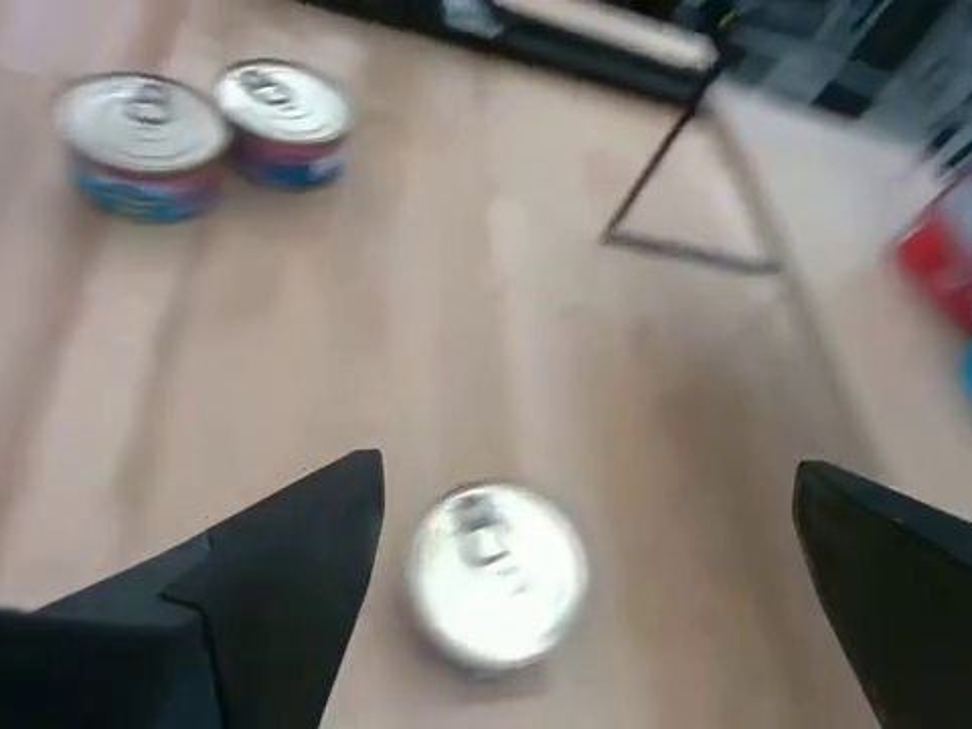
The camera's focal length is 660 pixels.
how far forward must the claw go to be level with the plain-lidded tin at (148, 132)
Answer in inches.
~11.4 in.
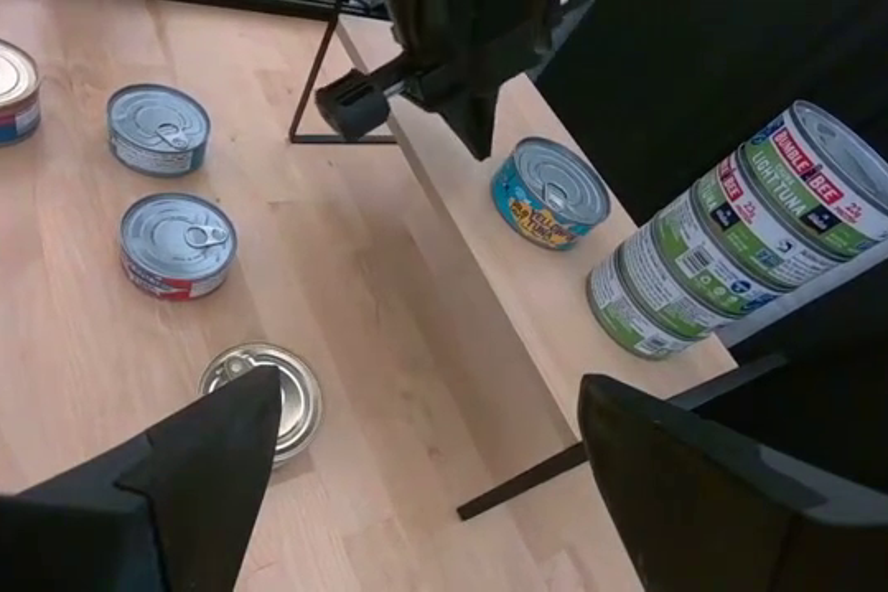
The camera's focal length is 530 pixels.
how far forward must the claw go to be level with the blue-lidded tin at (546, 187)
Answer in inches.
~11.3 in.
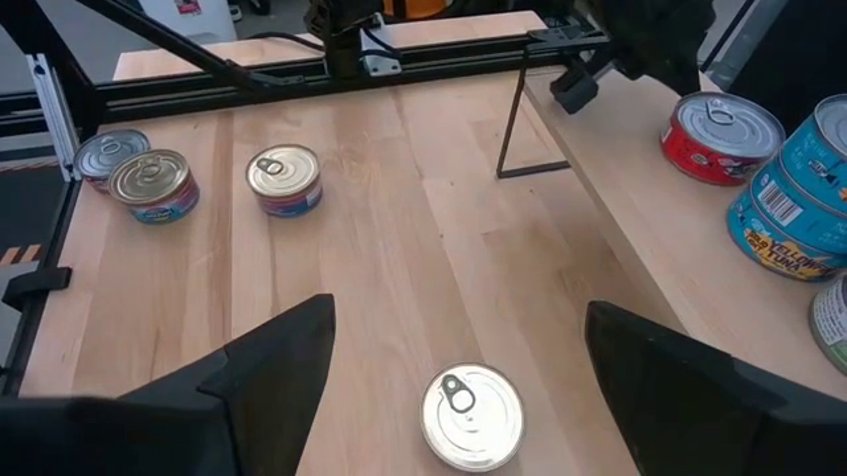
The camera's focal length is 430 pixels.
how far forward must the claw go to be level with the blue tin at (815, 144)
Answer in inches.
~6.3 in.
